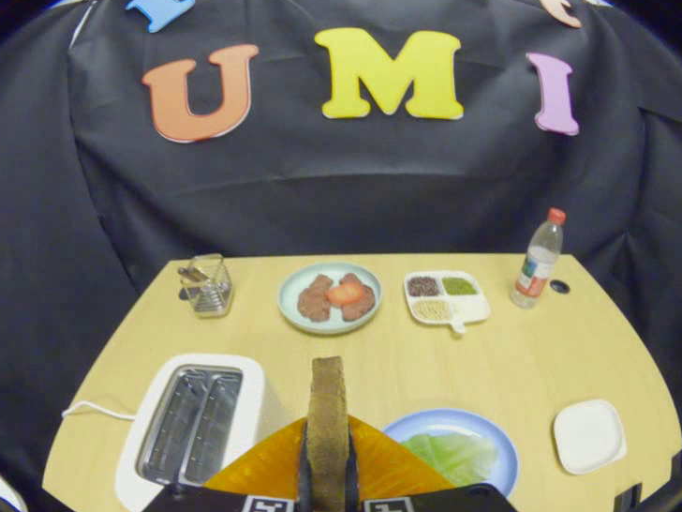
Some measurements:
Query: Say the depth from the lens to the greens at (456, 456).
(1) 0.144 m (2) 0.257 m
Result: 2
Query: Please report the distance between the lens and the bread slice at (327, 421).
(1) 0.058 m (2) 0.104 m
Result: 2
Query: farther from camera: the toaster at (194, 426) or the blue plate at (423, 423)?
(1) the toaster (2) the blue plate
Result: 2
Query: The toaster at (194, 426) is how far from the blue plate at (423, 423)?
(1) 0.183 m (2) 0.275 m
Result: 2
